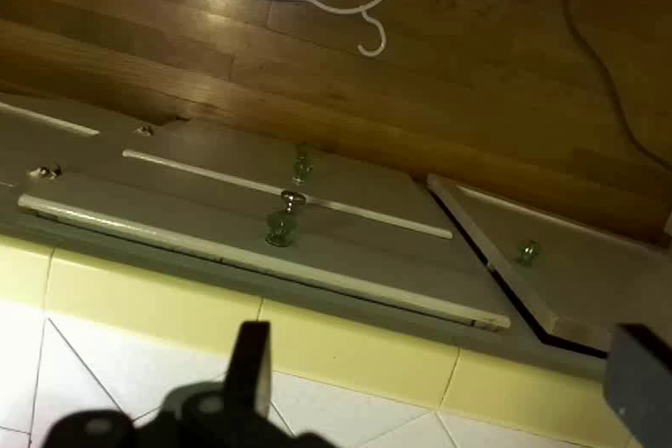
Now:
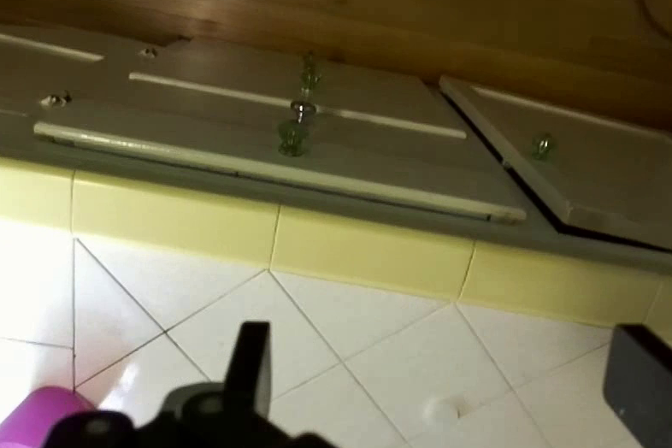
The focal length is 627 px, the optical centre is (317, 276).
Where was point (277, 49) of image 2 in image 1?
[271, 136]
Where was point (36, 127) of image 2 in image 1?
[21, 200]
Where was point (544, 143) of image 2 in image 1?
[529, 249]
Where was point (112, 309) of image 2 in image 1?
[77, 394]
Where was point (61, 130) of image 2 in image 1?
[47, 204]
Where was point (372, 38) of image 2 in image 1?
[364, 133]
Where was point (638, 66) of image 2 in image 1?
[618, 179]
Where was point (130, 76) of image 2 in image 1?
[124, 153]
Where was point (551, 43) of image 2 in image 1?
[535, 151]
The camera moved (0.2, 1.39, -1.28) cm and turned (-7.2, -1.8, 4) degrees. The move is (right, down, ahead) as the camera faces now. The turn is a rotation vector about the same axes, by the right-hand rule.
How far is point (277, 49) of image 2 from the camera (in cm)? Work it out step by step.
In image 1: (271, 136)
Lens distortion: small
Without the rotation = (271, 136) rotated by (7.2, 1.8, -4) degrees = (277, 54)
Parallax in y = 54 - 49 = 5 px, too small to triangulate
Depth ≈ 127.4 cm
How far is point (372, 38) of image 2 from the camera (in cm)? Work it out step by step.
In image 1: (364, 133)
Lens distortion: small
Without the rotation = (364, 133) rotated by (7.2, 1.8, -4) degrees = (373, 43)
Parallax in y = 43 - 38 = 5 px, too small to triangulate
Depth ≈ 125.9 cm
